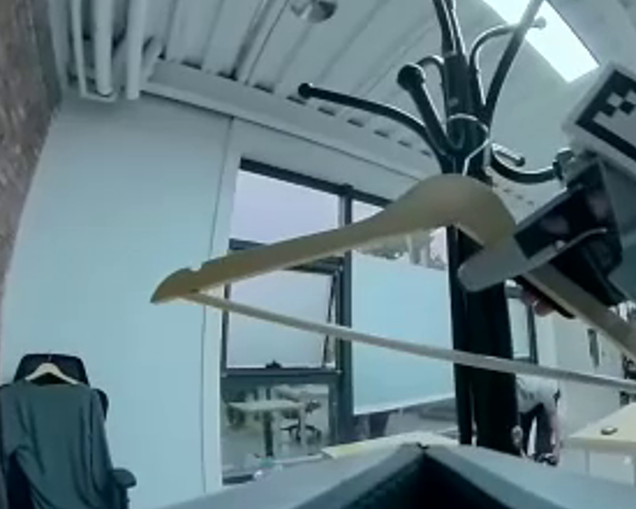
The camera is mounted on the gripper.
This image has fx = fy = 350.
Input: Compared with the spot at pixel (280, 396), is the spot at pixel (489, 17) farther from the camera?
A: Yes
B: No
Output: B
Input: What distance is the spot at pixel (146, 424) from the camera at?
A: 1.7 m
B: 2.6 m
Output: A
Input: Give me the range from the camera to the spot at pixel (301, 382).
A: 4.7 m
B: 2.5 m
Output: B
